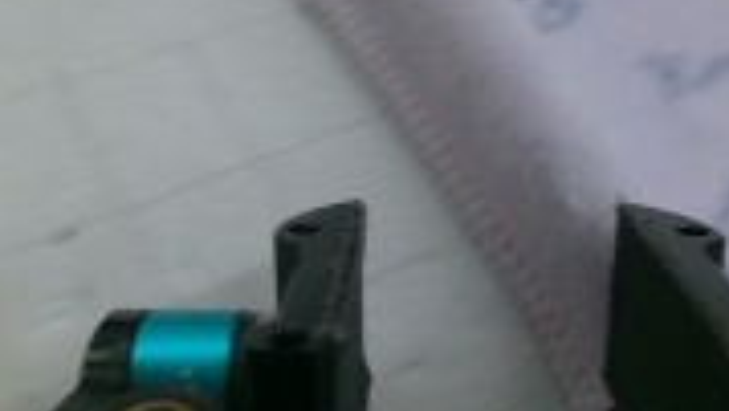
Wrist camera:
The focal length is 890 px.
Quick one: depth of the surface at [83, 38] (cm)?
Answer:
13 cm or so.
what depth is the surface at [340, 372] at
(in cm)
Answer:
Depth: 7 cm.
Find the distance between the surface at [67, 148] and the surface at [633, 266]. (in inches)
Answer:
~3 in
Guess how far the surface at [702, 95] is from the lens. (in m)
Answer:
About 0.15 m.
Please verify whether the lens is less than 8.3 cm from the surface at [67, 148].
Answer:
No.
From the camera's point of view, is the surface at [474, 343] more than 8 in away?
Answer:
No.
